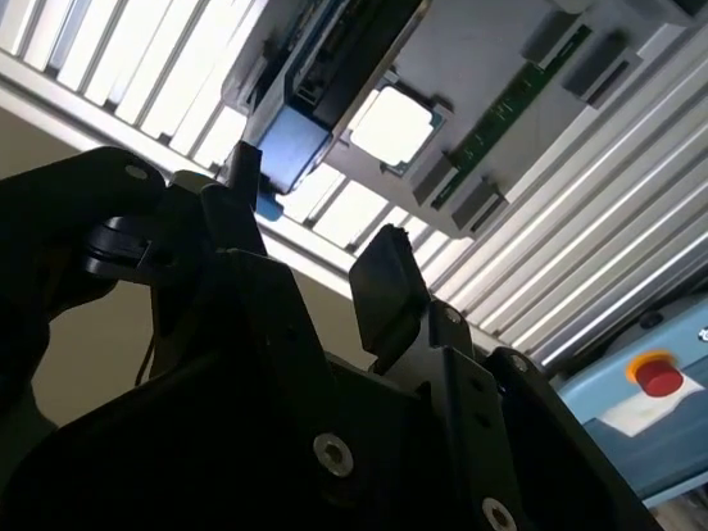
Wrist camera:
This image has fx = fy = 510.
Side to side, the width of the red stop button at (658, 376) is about 2.8 cm.
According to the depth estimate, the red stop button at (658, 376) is 38.0 cm from the camera.
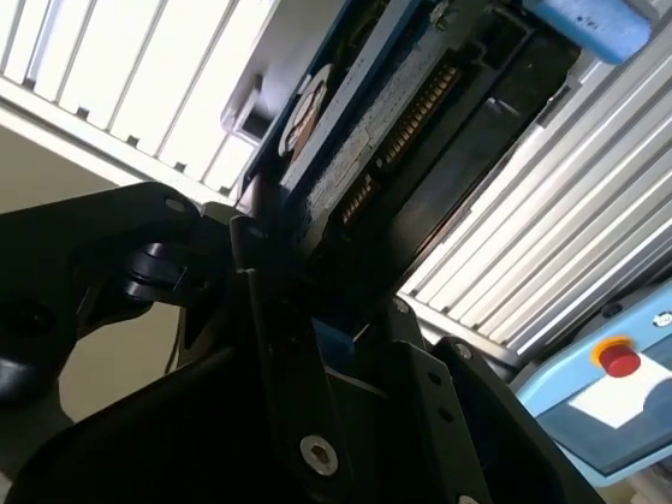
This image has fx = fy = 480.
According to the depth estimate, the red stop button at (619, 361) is 40.4 cm from the camera.
